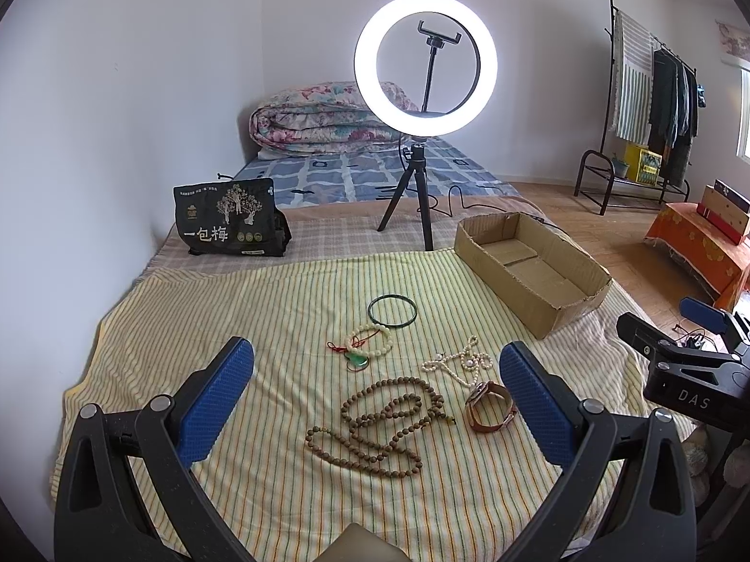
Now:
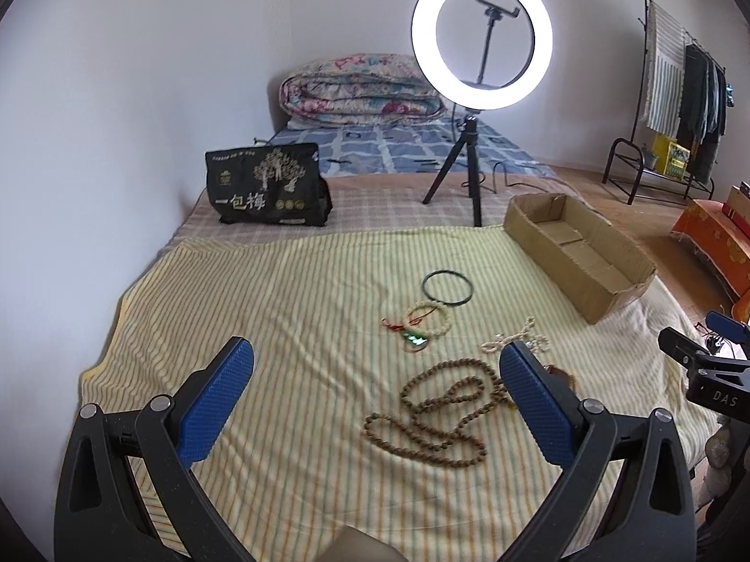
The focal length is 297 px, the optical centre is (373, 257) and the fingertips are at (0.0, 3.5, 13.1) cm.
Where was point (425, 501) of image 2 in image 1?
[362, 508]
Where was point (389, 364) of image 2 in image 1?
[331, 383]
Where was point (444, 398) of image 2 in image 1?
[380, 414]
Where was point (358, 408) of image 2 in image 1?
[302, 422]
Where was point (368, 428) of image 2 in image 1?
[309, 440]
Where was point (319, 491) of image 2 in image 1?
[267, 495]
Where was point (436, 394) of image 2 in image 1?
[374, 410]
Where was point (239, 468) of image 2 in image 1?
[199, 474]
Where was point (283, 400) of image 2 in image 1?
[237, 415]
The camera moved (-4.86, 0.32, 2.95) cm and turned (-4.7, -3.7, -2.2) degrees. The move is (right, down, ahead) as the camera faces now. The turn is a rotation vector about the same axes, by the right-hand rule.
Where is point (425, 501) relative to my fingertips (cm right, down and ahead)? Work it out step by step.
In image 1: (362, 508)
Lens distortion: too large to triangulate
Estimated depth ≈ 18.4 cm
Right of the camera ≈ 4.4 cm
Down from the camera ≈ 20.6 cm
From the fingertips = (right, down, depth) − fingertips = (4.4, 20.6, 18.4) − (0.0, 3.5, 13.1) = (4.4, 17.1, 5.3) cm
Would the fingertips close on that exact spot? no
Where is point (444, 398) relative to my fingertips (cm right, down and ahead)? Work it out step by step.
In image 1: (380, 414)
Lens distortion: too large to triangulate
Estimated depth ≈ 25.7 cm
Right of the camera ≈ 6.8 cm
Down from the camera ≈ 13.7 cm
From the fingertips = (right, down, depth) − fingertips = (6.8, 13.7, 25.7) − (0.0, 3.5, 13.1) = (6.8, 10.2, 12.6) cm
Would the fingertips close on that exact spot? no
